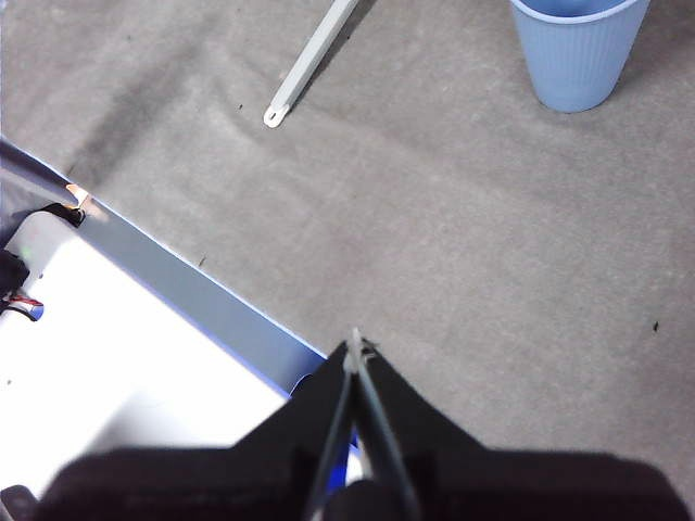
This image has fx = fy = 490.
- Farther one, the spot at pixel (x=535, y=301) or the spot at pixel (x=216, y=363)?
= spot at pixel (x=216, y=363)
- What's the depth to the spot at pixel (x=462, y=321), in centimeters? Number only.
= 34.3
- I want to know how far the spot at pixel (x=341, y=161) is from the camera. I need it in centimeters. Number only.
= 41.5
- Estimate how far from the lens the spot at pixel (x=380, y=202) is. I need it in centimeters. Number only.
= 39.1
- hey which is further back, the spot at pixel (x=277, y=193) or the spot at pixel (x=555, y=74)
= spot at pixel (x=277, y=193)
